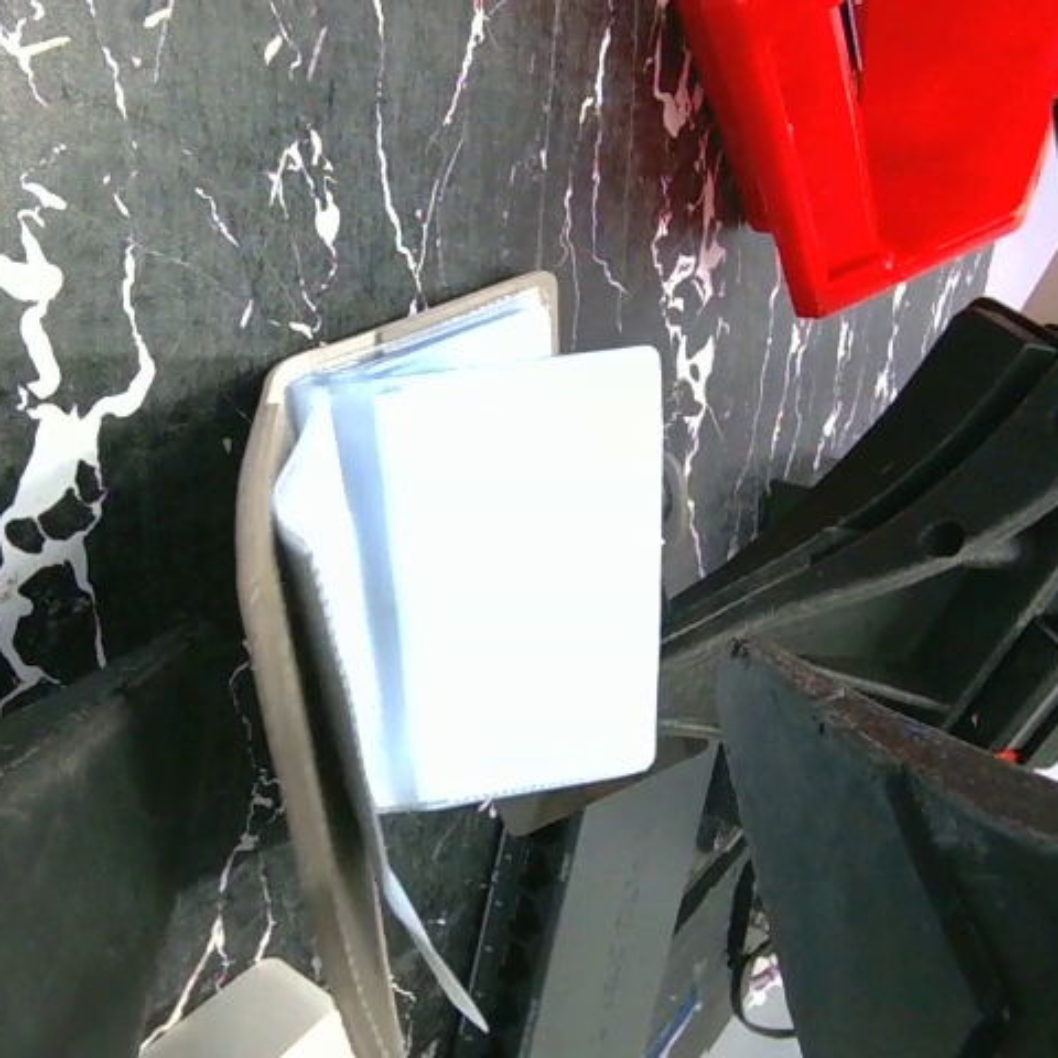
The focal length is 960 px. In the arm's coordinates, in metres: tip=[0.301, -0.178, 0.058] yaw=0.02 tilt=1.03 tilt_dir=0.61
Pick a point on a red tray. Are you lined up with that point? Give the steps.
Red tray: pixel (962, 56)
Where the gripper would land if it went straight down: (263, 579)
Error right in the picture ≈ 0.263 m
Error up in the picture ≈ 0.106 m
Picture right, in the arm's axes = (cos(yaw), sin(yaw)) = (cos(0.02), sin(0.02)) = (1.000, 0.020)
Picture up, in the arm's axes = (-sin(yaw), cos(yaw)) = (-0.020, 1.000)
Move = error right × picture right + error up × picture up = 0.263 × (1.000, 0.020) + 0.106 × (-0.020, 1.000) = (0.261, 0.111) m
Goal = tip + move = (0.301, -0.178) + (0.261, 0.111) = (0.562, -0.067) m
Distance to move = √(0.261² + 0.111²) = 0.284 m
Lined up (within 0.02 m)? 0.284 ≥ 0.02, so no
